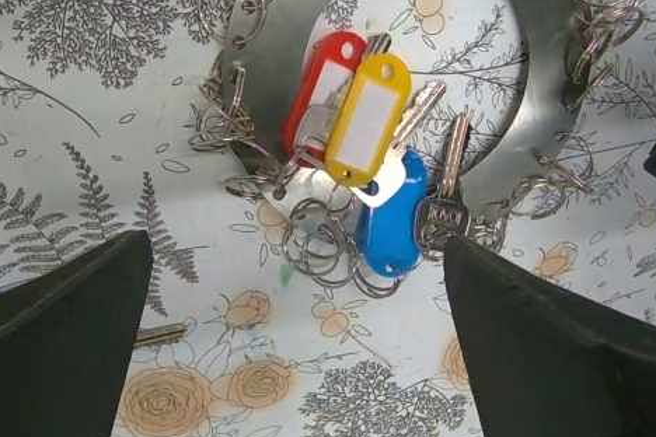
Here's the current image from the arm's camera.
A scan reads the image's pixels row by row starting from the top. Which does it reach first, the blue tag at pixel [384, 231] or the yellow tag at pixel [374, 104]?

The yellow tag

Cutting away the image from the top down, is the blue tag at pixel [384, 231] gone before the red tag at pixel [334, 63]?

No

